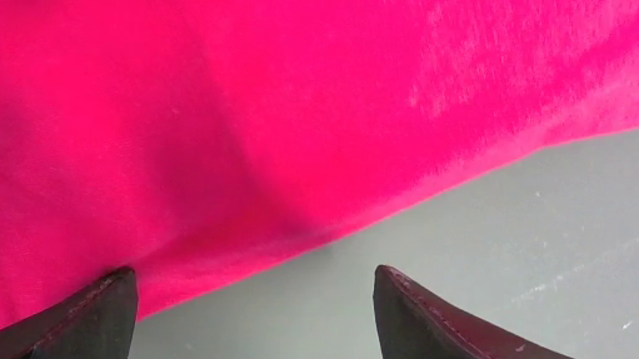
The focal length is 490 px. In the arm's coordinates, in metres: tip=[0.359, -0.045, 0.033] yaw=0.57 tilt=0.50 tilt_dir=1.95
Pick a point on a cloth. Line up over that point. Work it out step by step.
Cloth: at (189, 100)
Going straight down, the gripper lands at: (253, 279)
Offset right in the picture ≈ -0.017 m
Offset up in the picture ≈ 0.056 m
Picture right, in the arm's axes = (cos(yaw), sin(yaw)) = (cos(0.57), sin(0.57)) = (0.842, 0.540)
Picture up, in the arm's axes = (-sin(yaw), cos(yaw)) = (-0.540, 0.842)
Move = offset right · picture right + offset up · picture up = -0.017 · (0.842, 0.540) + 0.056 · (-0.540, 0.842) = (-0.045, 0.038) m
Target = tip + move = (0.359, -0.045) + (-0.045, 0.038) = (0.314, -0.007) m
Distance to move = √((-0.045)² + 0.038²) = 0.059 m
Lined up to begin with (within 0.02 m)? 0.059 ≥ 0.02, so no
